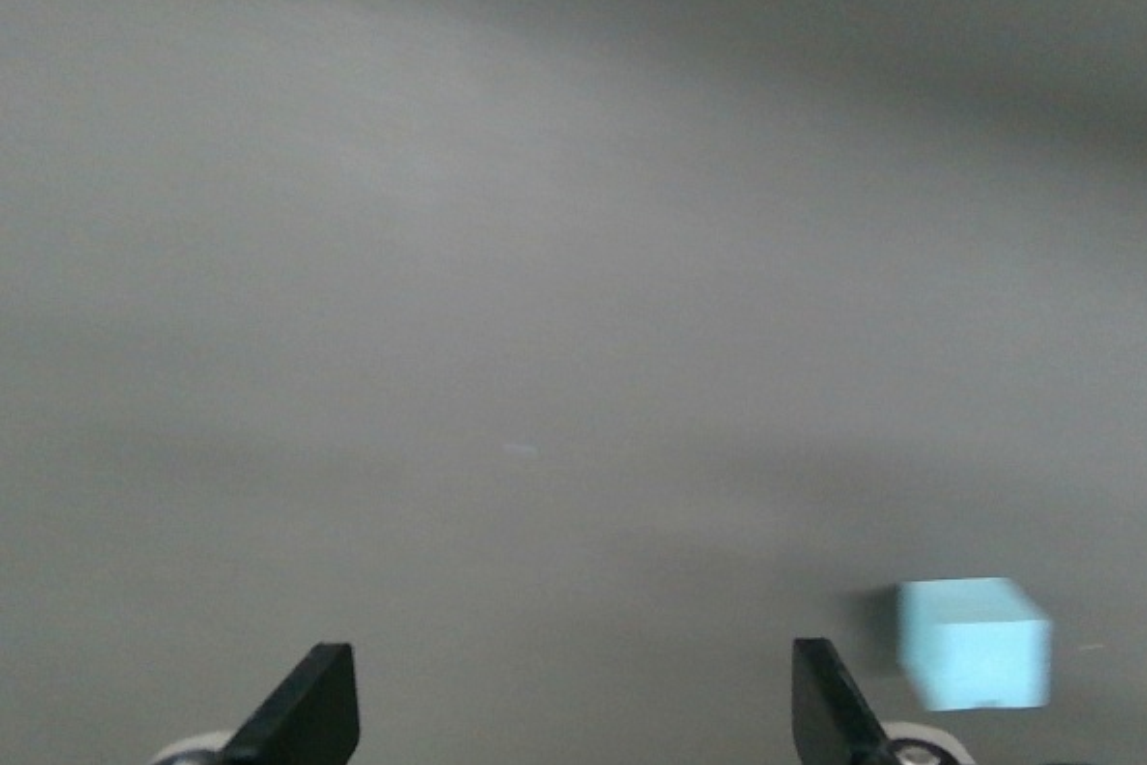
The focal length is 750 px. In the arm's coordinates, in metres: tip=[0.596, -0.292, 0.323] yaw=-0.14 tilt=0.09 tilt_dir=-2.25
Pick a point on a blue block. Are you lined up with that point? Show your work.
Blue block: pixel (976, 638)
Spot straight below the gripper: (631, 420)
Gap right in the image ≈ 0.203 m
Gap up in the image ≈ -0.122 m
Image right, in the arm's axes = (cos(yaw), sin(yaw)) = (cos(-0.14), sin(-0.14)) = (0.990, -0.140)
Image up, in the arm's axes = (-sin(yaw), cos(yaw)) = (0.140, 0.990)
Move = gap right × image right + gap up × image up = 0.203 × (0.990, -0.140) + (-0.122) × (0.140, 0.990) = (0.184, -0.149) m
New position = tip + move = (0.596, -0.292) + (0.184, -0.149) = (0.780, -0.441) m
Length of the move = √(0.184² + (-0.149)²) = 0.237 m
Lined up (within 0.02 m)? 0.237 ≥ 0.02, so no
